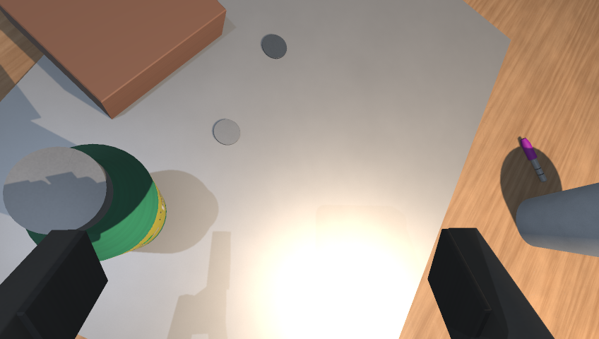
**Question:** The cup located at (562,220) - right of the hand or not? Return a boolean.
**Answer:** true

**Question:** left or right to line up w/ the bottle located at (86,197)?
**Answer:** For the bottle located at (86,197), it's left.

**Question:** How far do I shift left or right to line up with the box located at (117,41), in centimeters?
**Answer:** Maybe 12.0 centimeters to the left.

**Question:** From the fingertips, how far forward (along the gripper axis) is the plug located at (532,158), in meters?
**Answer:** 0.275 meters or so.

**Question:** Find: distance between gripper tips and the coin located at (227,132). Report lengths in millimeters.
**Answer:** About 213 millimeters from the coin located at (227,132).

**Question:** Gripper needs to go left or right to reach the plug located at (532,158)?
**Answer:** Pretty sure it's right.

